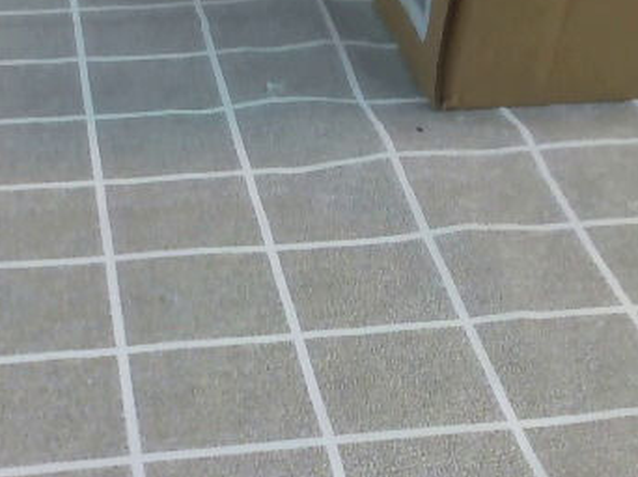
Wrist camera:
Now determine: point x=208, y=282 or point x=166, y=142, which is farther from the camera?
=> point x=166, y=142
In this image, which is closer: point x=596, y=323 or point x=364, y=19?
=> point x=596, y=323
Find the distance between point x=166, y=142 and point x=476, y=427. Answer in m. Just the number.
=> 0.151
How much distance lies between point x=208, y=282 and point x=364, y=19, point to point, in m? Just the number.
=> 0.172
